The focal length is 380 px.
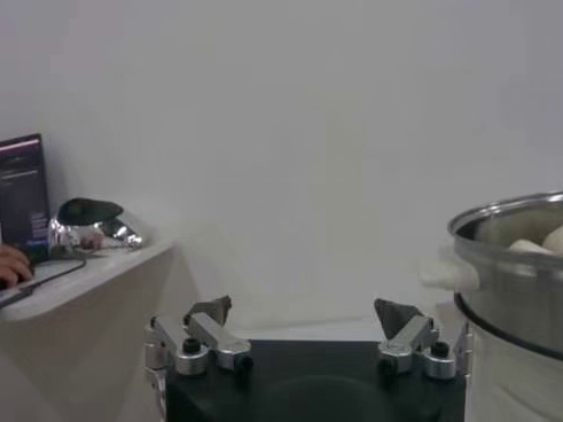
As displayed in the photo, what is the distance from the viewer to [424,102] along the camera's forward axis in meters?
0.653

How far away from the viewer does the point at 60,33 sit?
790 millimetres

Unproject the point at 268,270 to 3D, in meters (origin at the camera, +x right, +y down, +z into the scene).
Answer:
(-0.025, 0.117, 0.749)

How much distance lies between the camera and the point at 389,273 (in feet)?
2.293

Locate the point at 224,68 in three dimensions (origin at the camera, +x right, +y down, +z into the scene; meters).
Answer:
(-0.109, -0.272, 0.722)

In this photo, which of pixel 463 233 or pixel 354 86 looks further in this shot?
pixel 354 86

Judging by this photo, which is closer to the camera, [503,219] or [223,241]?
[503,219]

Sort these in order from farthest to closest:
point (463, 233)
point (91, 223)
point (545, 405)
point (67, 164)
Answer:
point (67, 164) → point (91, 223) → point (463, 233) → point (545, 405)

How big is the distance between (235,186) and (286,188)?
10.1cm

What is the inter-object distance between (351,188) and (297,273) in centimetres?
19.5

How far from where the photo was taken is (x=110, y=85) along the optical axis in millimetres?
777

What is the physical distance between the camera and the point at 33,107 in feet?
2.697

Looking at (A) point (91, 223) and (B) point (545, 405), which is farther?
(A) point (91, 223)

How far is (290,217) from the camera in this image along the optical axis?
2.384 feet

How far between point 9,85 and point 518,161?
1.035m

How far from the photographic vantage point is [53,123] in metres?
0.816

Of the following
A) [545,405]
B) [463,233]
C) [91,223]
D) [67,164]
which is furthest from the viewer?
[67,164]

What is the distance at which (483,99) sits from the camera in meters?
0.631

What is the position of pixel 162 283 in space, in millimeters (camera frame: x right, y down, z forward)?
(-253, 154, 803)

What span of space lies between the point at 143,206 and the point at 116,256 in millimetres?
155

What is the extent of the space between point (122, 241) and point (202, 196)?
171 millimetres

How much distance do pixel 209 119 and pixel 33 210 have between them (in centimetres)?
43.2

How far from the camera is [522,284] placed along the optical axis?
25.8cm
